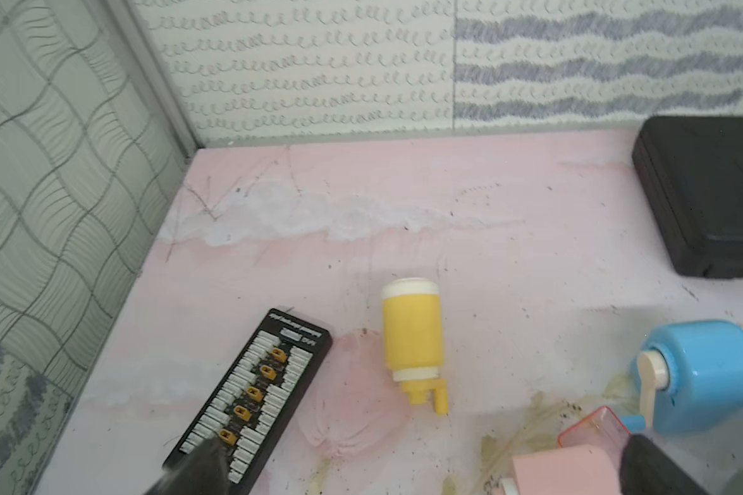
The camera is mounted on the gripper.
**Question:** If the jaws kept going straight ahead, would they pass within 2 inches of the yellow pencil sharpener near <411, 344>? (yes/no)
**Answer:** No.

**Question:** To get my fingers lined up with the blue pencil sharpener near <706, 378>, which way and how far do I move sideways (inches)? Round it.
**Answer:** right by 8

**Question:** How far should I advance the hand so its fingertips are level with the yellow pencil sharpener near <411, 344> (inches)? Round it. Number only.
**Answer:** 7

**Question:** so is the black connector board near <259, 398> left of the tool tip or what
(yes/no)
**Answer:** Yes.

**Question:** Report the distance the blue pencil sharpener near <706, 378> lies ahead of the fingertips along the gripper's heading. Measure in inches. Round it. Number only.
**Answer:** 6

**Question:** Estimate how much forward motion is left before the fingertips come level with the black connector board near <259, 398>. Measure in inches. Round it. Number only.
**Answer:** 8

